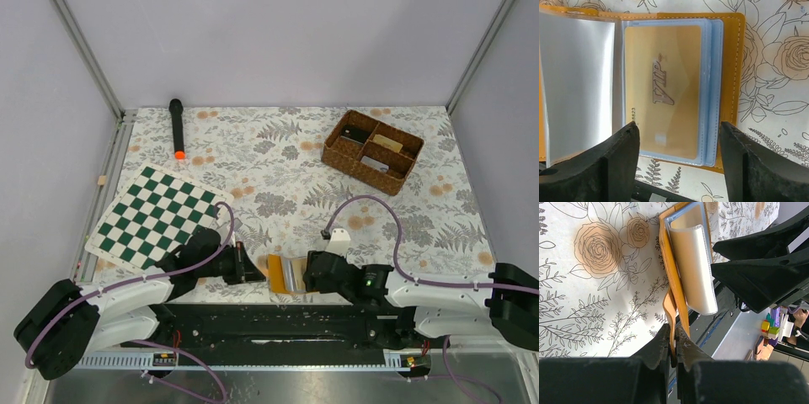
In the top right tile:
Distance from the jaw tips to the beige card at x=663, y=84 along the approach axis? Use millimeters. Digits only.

26

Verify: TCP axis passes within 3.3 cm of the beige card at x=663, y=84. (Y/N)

Y.

